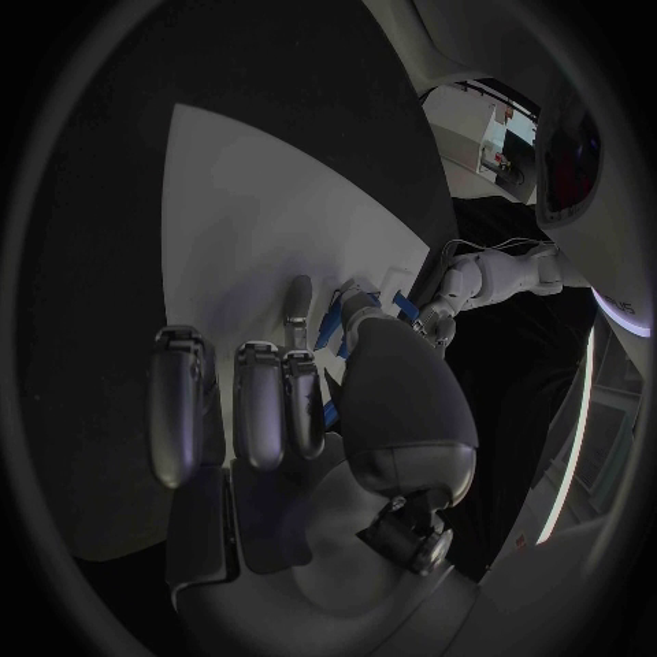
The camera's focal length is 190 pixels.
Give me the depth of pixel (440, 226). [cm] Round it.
32 cm
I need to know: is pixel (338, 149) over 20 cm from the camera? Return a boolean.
false
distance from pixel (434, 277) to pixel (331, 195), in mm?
507 mm
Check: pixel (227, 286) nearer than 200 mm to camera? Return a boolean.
true
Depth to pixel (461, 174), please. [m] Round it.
1.06 m
